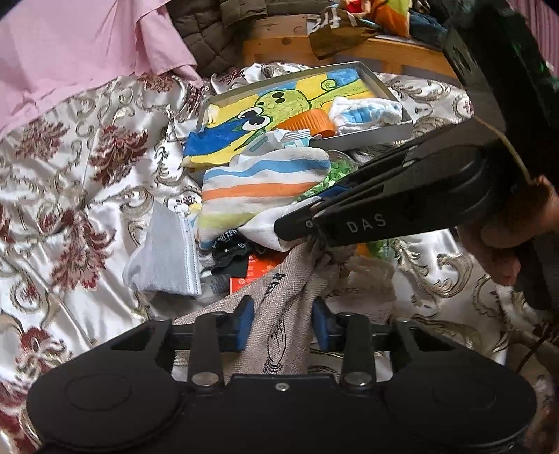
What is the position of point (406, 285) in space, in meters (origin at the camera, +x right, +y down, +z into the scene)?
(0.120, 0.044, 0.233)

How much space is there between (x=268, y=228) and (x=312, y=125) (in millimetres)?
223

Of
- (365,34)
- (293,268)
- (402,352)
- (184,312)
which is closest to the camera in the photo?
(402,352)

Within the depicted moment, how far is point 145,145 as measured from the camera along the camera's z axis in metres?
0.486

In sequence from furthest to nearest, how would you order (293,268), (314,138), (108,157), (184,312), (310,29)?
1. (310,29)
2. (108,157)
3. (314,138)
4. (184,312)
5. (293,268)

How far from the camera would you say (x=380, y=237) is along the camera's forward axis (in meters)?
0.106

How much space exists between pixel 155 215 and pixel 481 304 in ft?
1.010

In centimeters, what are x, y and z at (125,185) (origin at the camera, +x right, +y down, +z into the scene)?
(-28.2, -9.9, 40.2)

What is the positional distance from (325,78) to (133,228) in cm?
46.8

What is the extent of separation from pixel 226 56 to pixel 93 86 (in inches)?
16.65

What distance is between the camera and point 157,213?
0.706 feet

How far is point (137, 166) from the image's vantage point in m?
0.448

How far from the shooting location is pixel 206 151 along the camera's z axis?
41.6 cm

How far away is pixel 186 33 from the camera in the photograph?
0.606 metres

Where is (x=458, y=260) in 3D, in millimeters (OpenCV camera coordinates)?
(192, 21, 239)

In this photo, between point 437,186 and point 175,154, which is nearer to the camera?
point 437,186

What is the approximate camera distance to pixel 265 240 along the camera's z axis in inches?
7.56

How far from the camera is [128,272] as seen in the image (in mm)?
216

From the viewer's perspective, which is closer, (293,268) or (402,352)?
(402,352)

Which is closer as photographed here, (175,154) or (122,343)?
(122,343)

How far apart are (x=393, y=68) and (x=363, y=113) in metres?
0.293

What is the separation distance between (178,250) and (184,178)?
0.712ft

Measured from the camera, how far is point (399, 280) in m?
0.236
